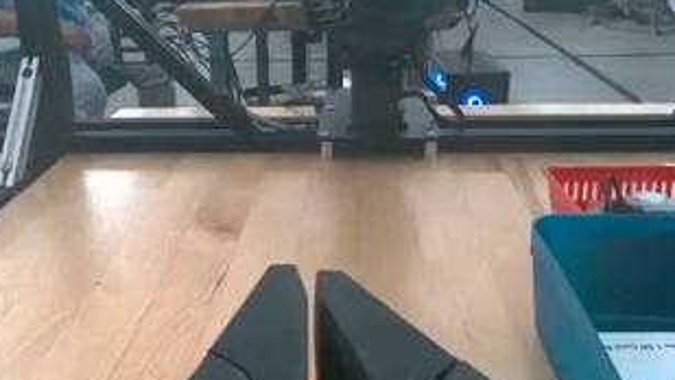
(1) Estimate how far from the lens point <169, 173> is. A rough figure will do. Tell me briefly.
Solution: The distance between the lens and point <169, 173> is 71 cm.
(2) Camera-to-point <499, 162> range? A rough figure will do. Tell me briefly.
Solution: The scene depth at point <499, 162> is 73 cm.
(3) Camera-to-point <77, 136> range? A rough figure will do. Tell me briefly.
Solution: Point <77, 136> has a depth from the camera of 77 cm.
